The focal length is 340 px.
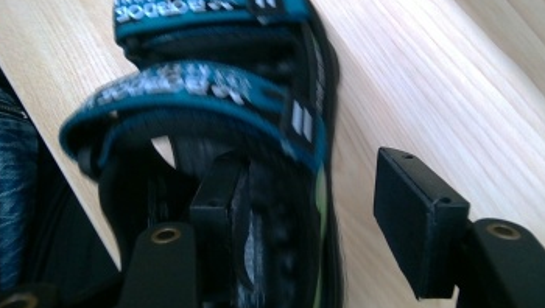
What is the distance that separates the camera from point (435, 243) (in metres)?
0.070

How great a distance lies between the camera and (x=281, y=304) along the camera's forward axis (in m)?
0.139

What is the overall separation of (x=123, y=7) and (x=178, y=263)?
125 millimetres

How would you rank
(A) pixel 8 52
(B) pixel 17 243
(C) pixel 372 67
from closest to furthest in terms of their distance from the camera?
(C) pixel 372 67 → (A) pixel 8 52 → (B) pixel 17 243

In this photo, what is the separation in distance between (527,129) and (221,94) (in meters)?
0.149

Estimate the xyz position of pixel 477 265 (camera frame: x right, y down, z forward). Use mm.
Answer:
(38, 21, 61)

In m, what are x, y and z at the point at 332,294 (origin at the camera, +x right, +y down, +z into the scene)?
(0.027, 0.063, 0.152)

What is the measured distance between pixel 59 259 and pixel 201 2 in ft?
0.675

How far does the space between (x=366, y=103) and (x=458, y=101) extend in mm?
44

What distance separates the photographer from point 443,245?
7.0cm

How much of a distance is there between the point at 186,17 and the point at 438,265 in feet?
0.422

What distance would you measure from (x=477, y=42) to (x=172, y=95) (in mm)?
151

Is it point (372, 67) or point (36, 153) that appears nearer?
point (372, 67)

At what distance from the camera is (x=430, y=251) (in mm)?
71

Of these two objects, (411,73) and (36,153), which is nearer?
(411,73)

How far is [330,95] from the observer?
165 mm

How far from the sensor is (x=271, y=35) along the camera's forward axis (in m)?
0.145

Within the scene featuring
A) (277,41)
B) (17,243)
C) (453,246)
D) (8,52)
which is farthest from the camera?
(17,243)

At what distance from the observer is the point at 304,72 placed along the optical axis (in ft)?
0.486

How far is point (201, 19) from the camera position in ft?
0.464

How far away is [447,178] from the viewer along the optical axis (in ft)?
0.518

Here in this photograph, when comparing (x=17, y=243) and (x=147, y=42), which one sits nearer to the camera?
(x=147, y=42)

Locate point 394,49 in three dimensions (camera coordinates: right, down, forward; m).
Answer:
(0.061, -0.053, 0.167)
